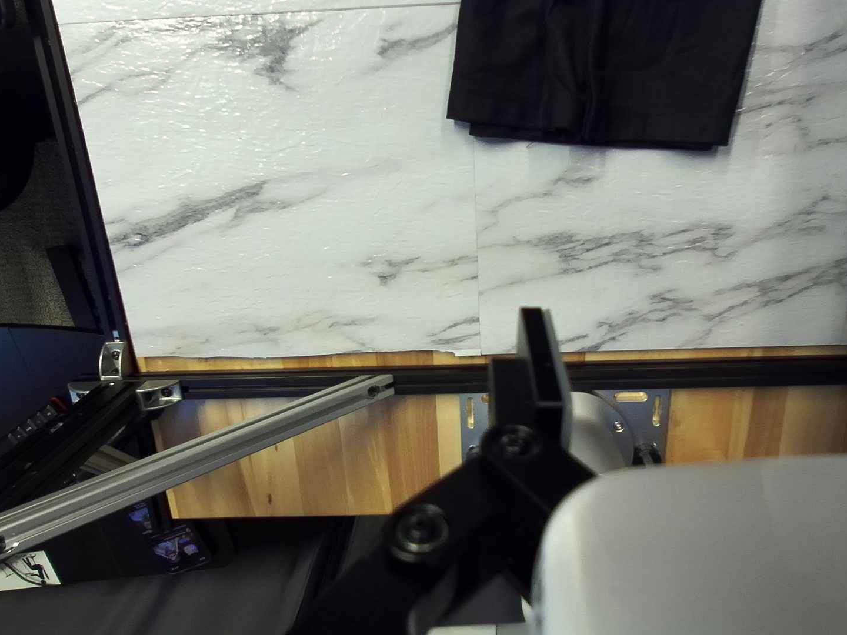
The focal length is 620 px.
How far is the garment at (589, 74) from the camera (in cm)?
44.3
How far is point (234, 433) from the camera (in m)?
0.455
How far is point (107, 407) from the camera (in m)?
0.503
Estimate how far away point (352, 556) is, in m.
1.085
